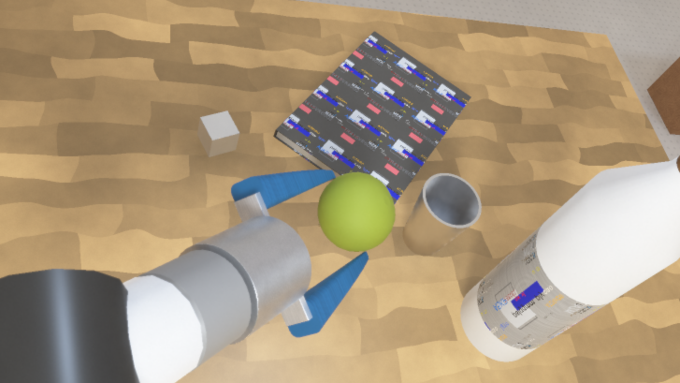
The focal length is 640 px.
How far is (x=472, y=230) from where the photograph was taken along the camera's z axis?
2.418 ft

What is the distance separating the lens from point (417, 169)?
2.443ft

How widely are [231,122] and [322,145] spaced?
0.11m

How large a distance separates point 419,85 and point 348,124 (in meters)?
0.13

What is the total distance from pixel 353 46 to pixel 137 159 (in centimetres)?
33.0

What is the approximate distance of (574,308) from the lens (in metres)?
0.54

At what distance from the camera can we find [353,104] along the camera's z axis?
77.0 cm

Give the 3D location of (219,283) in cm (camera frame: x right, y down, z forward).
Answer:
(-6.7, 5.1, 35.9)

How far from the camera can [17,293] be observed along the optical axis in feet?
0.90

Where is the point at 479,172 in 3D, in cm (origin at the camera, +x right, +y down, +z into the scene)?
(17.3, -2.3, 78.8)

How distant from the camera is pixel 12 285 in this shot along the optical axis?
0.28m

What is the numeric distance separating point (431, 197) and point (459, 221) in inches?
1.56

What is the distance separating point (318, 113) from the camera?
2.450ft

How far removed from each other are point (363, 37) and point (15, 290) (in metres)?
0.66

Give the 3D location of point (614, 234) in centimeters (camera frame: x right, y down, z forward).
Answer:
(20.4, 3.2, 46.8)

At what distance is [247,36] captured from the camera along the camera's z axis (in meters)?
0.80

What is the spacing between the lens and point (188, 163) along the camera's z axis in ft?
2.23
